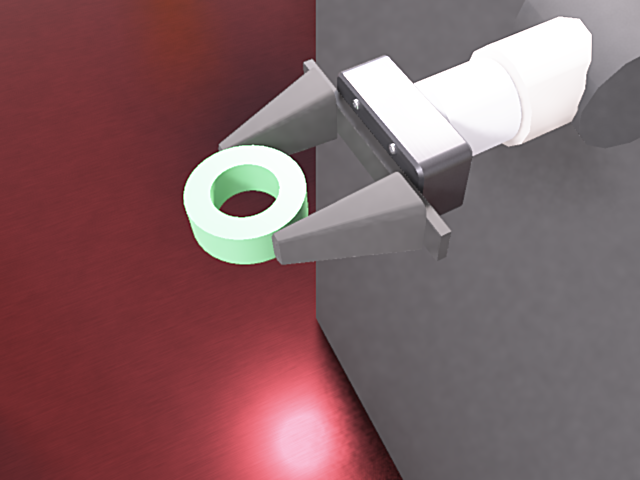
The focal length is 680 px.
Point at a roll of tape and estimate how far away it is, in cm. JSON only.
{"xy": [236, 178], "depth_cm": 32.4}
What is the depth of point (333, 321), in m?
1.401
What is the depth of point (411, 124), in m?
0.311
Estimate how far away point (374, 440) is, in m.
1.378
